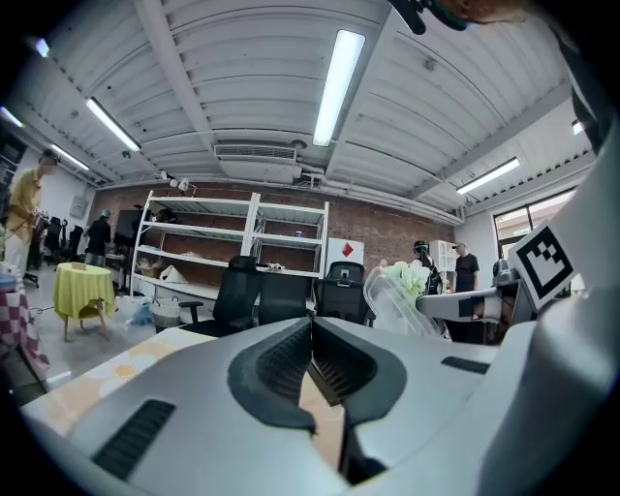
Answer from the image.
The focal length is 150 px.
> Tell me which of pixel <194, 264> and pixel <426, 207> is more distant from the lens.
Pixel <426, 207>
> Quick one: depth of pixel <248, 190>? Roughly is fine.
About 2.5 m
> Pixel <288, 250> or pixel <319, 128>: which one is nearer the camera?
Pixel <319, 128>
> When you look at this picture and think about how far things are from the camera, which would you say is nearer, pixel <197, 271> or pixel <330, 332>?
Pixel <330, 332>
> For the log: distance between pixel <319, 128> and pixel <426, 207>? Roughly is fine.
About 2.7 m
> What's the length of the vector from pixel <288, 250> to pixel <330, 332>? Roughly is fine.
About 2.3 m
